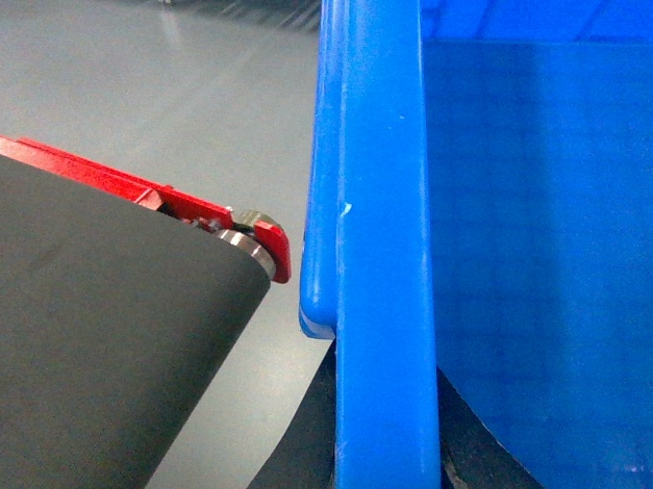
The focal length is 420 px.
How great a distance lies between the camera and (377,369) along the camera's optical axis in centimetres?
6.3

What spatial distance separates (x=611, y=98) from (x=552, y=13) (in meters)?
0.063

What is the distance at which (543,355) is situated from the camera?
0.215 m

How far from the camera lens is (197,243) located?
44.5 cm

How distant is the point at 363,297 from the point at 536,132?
0.768ft

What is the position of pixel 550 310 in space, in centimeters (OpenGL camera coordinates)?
(12.0, -3.5, -22.2)

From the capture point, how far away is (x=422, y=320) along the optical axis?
0.065 m

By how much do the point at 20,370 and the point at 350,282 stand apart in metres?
0.390

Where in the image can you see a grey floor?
[146,89]

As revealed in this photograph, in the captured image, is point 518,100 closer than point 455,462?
No

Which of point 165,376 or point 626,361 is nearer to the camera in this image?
point 626,361

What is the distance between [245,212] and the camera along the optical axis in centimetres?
46.8

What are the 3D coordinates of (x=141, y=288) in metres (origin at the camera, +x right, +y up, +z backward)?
(-0.176, -0.042, -0.404)

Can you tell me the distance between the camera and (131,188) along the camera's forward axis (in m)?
0.497

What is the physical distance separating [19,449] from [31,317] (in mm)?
118

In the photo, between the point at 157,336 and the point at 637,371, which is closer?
the point at 637,371

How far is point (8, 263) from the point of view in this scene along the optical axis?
0.424m

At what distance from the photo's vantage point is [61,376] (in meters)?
0.343
